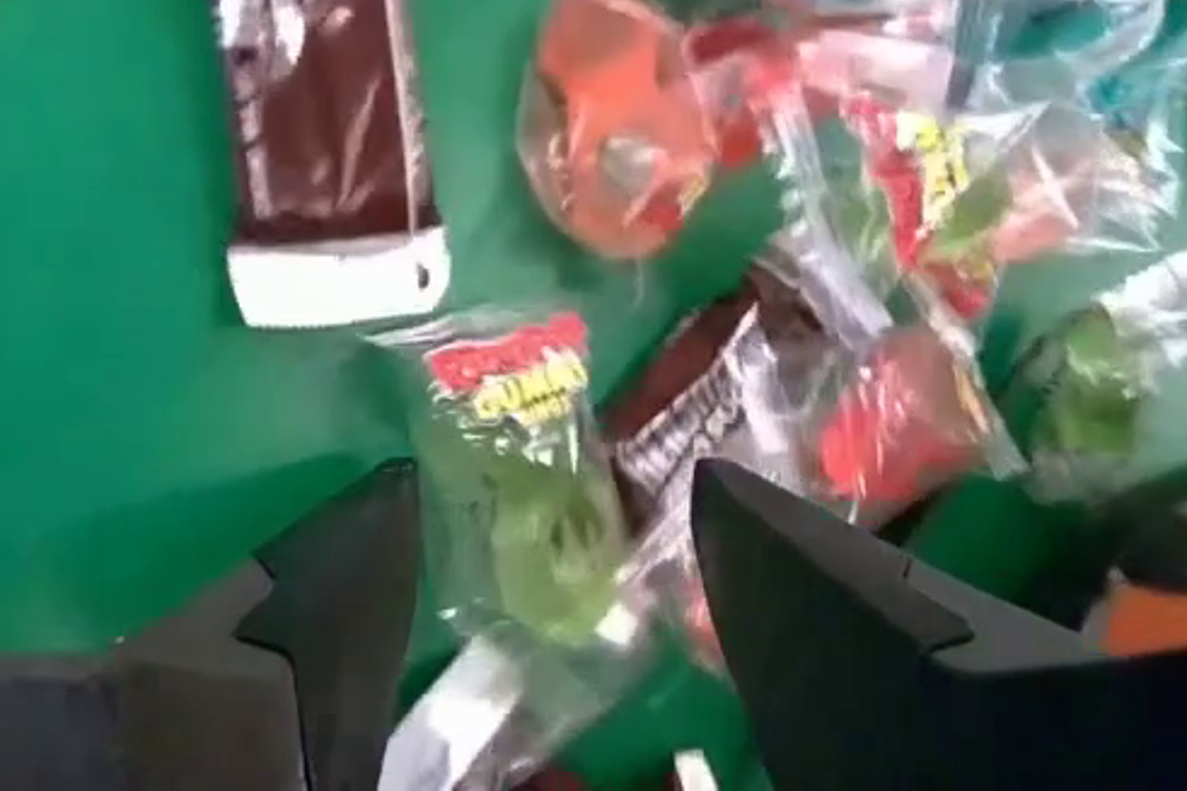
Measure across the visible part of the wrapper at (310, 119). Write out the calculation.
Actual size ≈ 2.5 cm
Edges: (234, 125), (419, 111)
Size in the image = √((419 − 234)² + (125 − 111)²) = 186 px
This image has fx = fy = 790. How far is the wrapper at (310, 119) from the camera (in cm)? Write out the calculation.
Depth = focal length × actual size / size in the image = 790 × 2.5 / 186 = 10.6 cm
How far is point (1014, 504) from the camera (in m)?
0.166
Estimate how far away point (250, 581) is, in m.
0.070
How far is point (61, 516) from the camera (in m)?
0.101
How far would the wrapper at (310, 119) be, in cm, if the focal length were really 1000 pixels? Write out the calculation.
Depth = focal length × actual size / size in the image = 1000 × 2.5 / 186 = 13.4 cm
